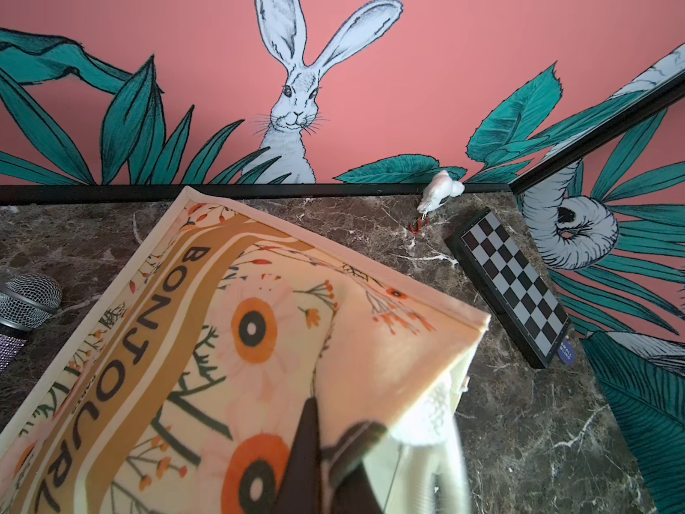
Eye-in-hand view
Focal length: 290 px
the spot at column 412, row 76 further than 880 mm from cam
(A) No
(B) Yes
(A) No
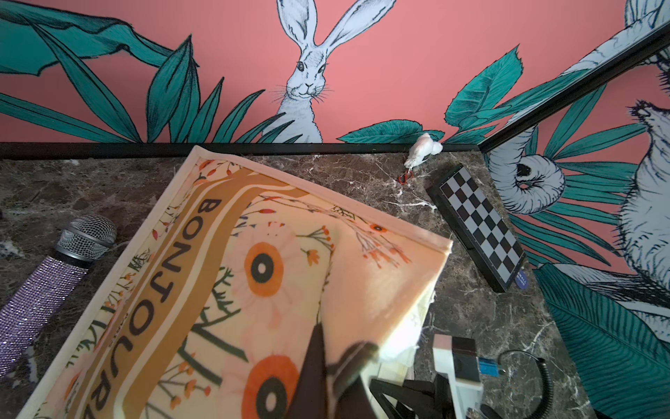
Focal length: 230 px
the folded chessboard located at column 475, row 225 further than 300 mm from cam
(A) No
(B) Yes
(B) Yes
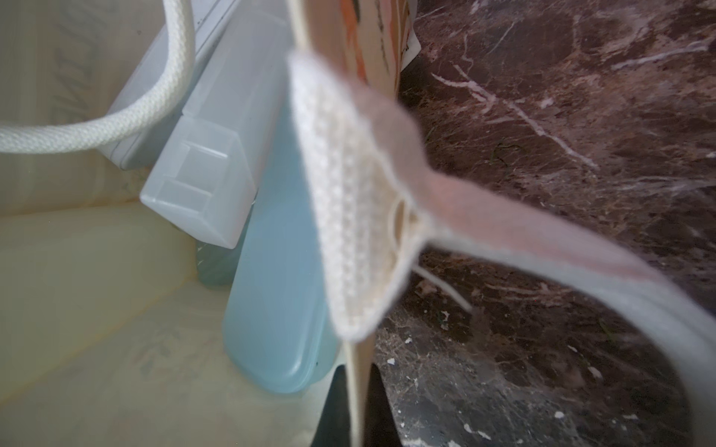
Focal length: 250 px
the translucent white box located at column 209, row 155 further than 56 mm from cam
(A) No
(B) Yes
(B) Yes
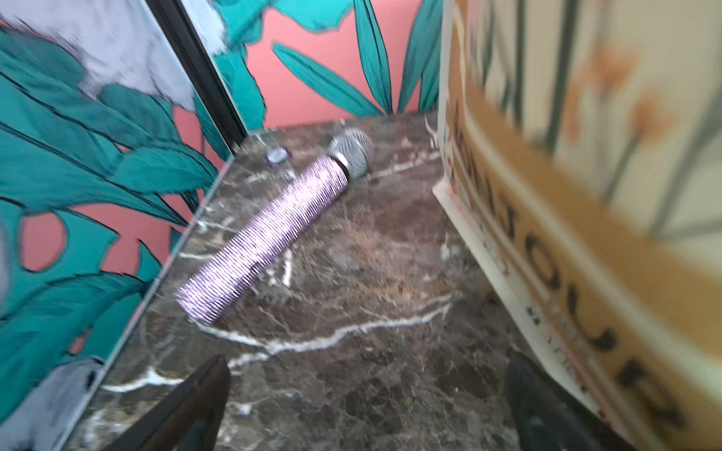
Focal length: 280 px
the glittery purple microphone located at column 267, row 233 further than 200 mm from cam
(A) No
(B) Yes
(B) Yes
